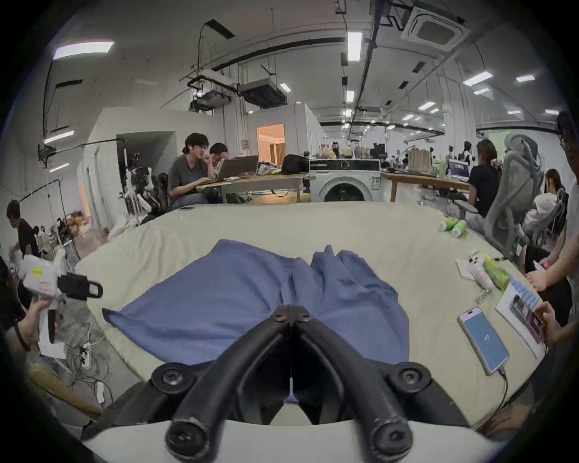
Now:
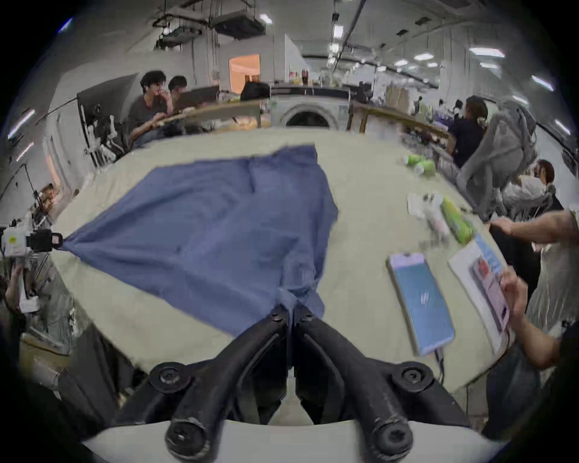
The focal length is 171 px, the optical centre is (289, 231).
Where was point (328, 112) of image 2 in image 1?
[362, 183]
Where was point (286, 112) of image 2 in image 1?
[324, 185]
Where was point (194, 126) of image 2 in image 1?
[234, 194]
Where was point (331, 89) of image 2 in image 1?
[362, 160]
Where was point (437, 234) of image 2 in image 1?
[485, 288]
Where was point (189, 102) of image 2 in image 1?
[233, 170]
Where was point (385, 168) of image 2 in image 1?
[432, 239]
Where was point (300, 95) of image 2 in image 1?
[336, 169]
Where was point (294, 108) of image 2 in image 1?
[331, 181]
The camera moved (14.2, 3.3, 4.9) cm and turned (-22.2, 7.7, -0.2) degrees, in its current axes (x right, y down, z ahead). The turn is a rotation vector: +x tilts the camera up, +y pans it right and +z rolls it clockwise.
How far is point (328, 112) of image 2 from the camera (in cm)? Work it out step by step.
In image 1: (362, 183)
Lens distortion: too large to triangulate
Depth: about 104.1 cm
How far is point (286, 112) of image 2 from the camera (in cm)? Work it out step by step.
In image 1: (324, 185)
Lens distortion: too large to triangulate
Depth: about 109.1 cm
